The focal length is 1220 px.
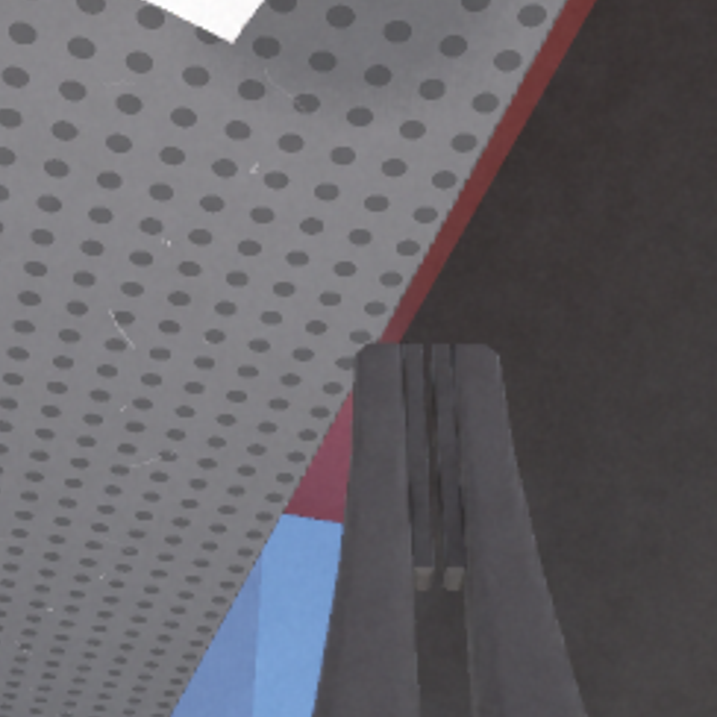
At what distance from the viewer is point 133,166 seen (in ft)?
1.626

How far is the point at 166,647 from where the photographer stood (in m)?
0.858

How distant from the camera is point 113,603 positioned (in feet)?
2.648

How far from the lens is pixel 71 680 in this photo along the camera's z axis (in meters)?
0.902

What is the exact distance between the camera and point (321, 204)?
51.3 cm

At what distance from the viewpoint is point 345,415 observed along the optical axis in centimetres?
192.8

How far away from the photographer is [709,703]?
0.881 metres
